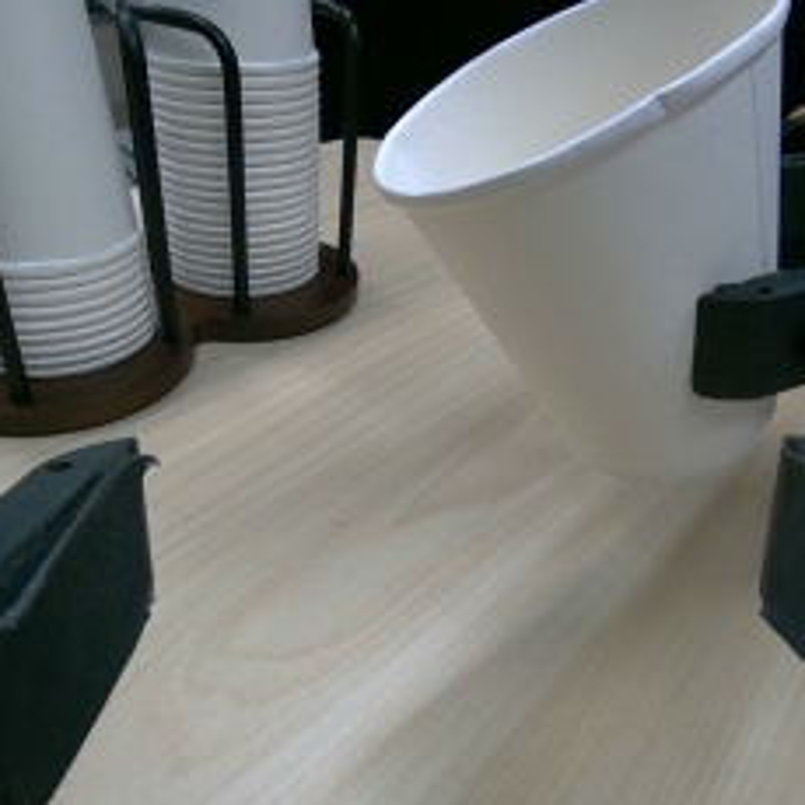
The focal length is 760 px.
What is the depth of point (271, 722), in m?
0.186
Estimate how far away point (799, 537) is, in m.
0.085
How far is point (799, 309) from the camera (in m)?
0.146
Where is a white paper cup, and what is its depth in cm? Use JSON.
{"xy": [575, 166], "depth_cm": 12.6}
